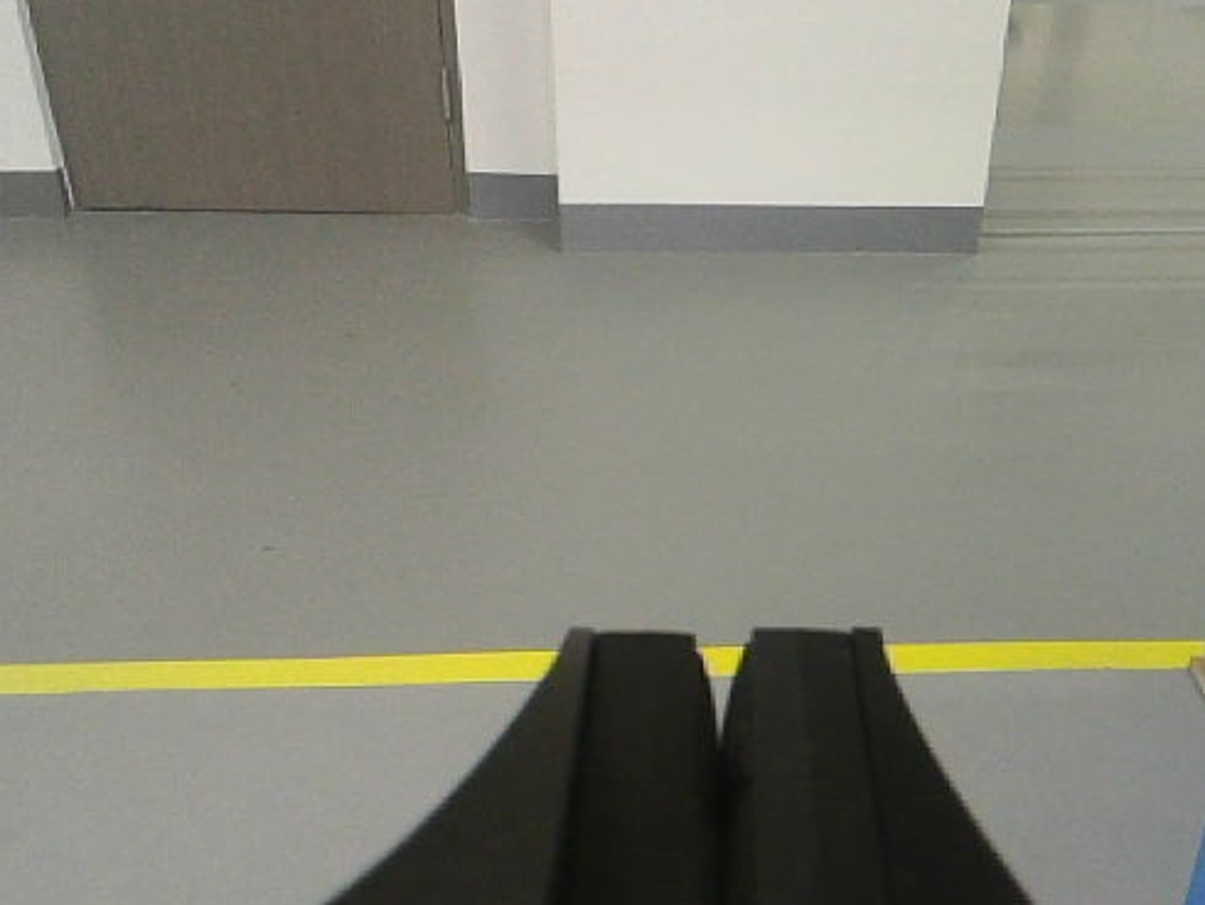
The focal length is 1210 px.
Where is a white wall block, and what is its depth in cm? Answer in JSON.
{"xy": [780, 40], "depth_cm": 259.3}
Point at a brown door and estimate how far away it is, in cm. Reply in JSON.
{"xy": [242, 28], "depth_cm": 278.9}
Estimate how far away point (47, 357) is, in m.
2.275
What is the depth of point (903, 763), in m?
0.096
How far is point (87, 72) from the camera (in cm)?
281.6
